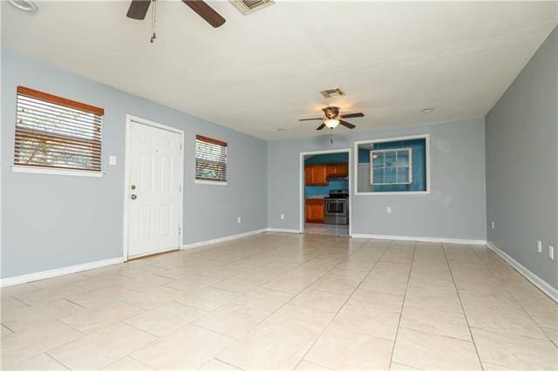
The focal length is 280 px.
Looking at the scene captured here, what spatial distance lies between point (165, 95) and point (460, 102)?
4.55 metres

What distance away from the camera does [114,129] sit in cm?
378

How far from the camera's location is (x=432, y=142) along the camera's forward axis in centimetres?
561

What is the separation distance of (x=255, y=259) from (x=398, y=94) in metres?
3.18

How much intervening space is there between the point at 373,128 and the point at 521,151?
9.88 feet

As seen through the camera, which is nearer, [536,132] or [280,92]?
[536,132]

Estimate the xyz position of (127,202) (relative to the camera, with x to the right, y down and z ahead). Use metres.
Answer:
(-2.17, 0.24, 3.95)

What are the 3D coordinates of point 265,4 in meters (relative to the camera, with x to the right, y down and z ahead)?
(-0.10, -1.38, 2.11)

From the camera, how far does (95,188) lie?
3.55 meters

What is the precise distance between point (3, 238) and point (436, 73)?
16.5 ft

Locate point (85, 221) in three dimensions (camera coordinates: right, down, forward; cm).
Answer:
(-241, 45, 343)

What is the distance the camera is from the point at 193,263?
3.81 metres

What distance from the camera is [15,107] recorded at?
112 inches

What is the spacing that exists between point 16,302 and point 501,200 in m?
5.91

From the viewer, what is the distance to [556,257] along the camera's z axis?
2424 millimetres

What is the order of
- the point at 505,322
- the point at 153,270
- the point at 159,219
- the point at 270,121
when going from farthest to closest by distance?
the point at 270,121, the point at 159,219, the point at 153,270, the point at 505,322

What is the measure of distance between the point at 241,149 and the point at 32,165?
3.95 meters

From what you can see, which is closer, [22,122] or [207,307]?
[207,307]

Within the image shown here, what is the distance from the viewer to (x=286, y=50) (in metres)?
2.79

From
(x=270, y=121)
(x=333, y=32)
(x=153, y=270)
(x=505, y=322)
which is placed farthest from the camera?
(x=270, y=121)

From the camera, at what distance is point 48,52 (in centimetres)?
285

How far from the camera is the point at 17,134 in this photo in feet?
9.42

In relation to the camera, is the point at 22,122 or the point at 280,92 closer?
the point at 22,122
